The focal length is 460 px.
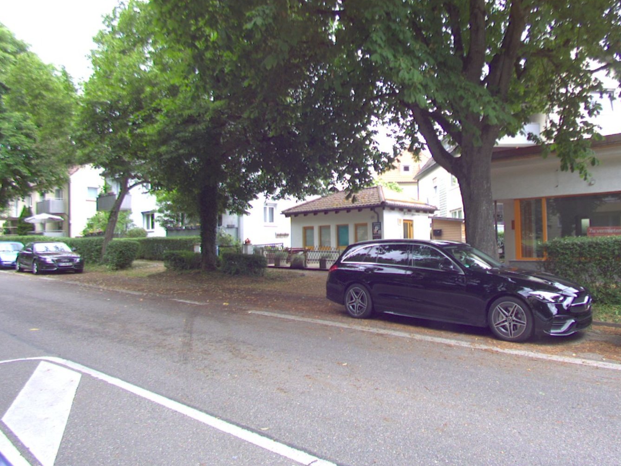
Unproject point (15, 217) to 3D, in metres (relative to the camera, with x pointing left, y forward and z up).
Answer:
(33.34, 56.41, 1.77)

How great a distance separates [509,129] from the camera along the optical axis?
9.69 m

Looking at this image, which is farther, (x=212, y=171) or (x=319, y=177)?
(x=319, y=177)

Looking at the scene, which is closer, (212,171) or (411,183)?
(212,171)

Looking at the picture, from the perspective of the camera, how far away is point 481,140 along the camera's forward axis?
8.33 m

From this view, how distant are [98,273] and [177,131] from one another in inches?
467

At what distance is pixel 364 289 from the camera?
27.0 ft

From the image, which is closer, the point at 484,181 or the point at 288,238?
the point at 484,181

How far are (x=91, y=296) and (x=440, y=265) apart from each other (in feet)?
30.1

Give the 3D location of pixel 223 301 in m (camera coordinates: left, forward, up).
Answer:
(2.02, 11.17, -1.57)

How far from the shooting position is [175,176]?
44.9 ft

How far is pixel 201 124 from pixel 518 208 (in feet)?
32.4

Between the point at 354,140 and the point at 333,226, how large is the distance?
31.8 ft

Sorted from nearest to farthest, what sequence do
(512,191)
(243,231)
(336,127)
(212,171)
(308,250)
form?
(336,127) < (512,191) < (212,171) < (308,250) < (243,231)

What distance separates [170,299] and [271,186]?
8957 mm

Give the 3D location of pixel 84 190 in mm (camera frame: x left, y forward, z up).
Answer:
(21140, 46135, 3918)

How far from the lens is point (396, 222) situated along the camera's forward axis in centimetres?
2154

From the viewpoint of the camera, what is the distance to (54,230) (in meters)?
47.8

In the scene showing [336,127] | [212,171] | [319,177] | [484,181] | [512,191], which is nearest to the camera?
[484,181]

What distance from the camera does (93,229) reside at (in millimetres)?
38983

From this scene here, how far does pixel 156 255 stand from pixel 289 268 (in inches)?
443

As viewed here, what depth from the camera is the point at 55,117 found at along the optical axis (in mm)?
17219

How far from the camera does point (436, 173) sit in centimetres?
3370
